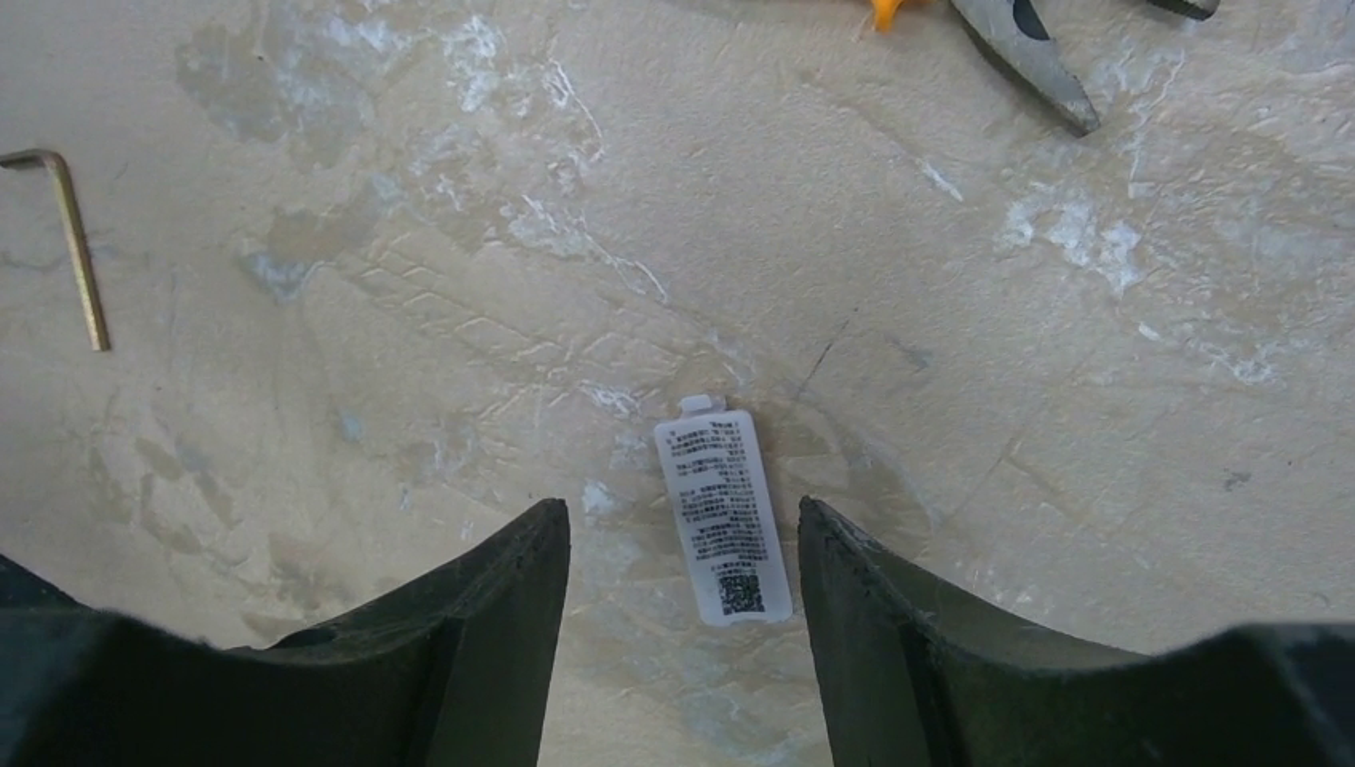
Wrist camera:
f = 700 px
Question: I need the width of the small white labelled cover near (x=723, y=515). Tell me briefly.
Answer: Around 24 mm, I'd say.

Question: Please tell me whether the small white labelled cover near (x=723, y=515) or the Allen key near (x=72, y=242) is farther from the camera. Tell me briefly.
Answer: The Allen key lies farther out.

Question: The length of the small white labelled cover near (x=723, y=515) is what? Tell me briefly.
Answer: 59 mm end to end.

